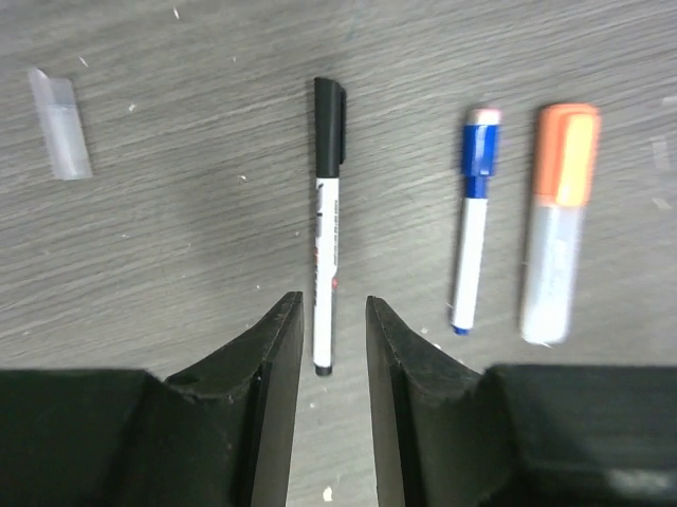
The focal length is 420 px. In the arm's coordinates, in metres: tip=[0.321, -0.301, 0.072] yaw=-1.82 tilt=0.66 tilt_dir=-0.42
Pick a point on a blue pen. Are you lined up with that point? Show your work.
Blue pen: at (480, 132)
Going straight down, the gripper lands at: (321, 269)
Offset right in the image ≈ 0.070 m
Offset up in the image ≈ 0.062 m
Image right, in the arm's axes = (cos(yaw), sin(yaw)) = (cos(-1.82), sin(-1.82)) = (-0.247, -0.969)
Image up, in the arm's axes = (-sin(yaw), cos(yaw)) = (0.969, -0.247)
Move = offset right * image right + offset up * image up = 0.070 * (-0.247, -0.969) + 0.062 * (0.969, -0.247) = (0.043, -0.083) m
New position = tip + move = (0.321, -0.301) + (0.043, -0.083) = (0.364, -0.384) m
Length of the move = sqrt(0.043^2 + (-0.083)^2) = 0.093 m
Lined up (within 0.02 m)? 0.093 >= 0.02, so no
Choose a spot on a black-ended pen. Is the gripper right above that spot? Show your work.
Black-ended pen: at (330, 94)
Going straight down, the gripper lands at: (321, 269)
Offset right in the image ≈ 0.003 m
Offset up in the image ≈ 0.076 m
Image right, in the arm's axes = (cos(yaw), sin(yaw)) = (cos(-1.82), sin(-1.82)) = (-0.247, -0.969)
Image up, in the arm's axes = (-sin(yaw), cos(yaw)) = (0.969, -0.247)
Move = offset right * image right + offset up * image up = 0.003 * (-0.247, -0.969) + 0.076 * (0.969, -0.247) = (0.073, -0.022) m
New position = tip + move = (0.321, -0.301) + (0.073, -0.022) = (0.394, -0.323) m
Length of the move = sqrt(0.073^2 + (-0.022)^2) = 0.076 m
Lined up (within 0.02 m)? 0.076 >= 0.02, so no
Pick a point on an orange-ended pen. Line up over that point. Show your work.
Orange-ended pen: at (567, 126)
Going straight down, the gripper lands at: (321, 269)
Offset right in the image ≈ 0.108 m
Offset up in the image ≈ 0.066 m
Image right, in the arm's axes = (cos(yaw), sin(yaw)) = (cos(-1.82), sin(-1.82)) = (-0.247, -0.969)
Image up, in the arm's axes = (-sin(yaw), cos(yaw)) = (0.969, -0.247)
Move = offset right * image right + offset up * image up = 0.108 * (-0.247, -0.969) + 0.066 * (0.969, -0.247) = (0.037, -0.121) m
New position = tip + move = (0.321, -0.301) + (0.037, -0.121) = (0.358, -0.422) m
Length of the move = sqrt(0.037^2 + (-0.121)^2) = 0.127 m
Lined up before the move (within 0.02 m)? 0.127 >= 0.02, so no
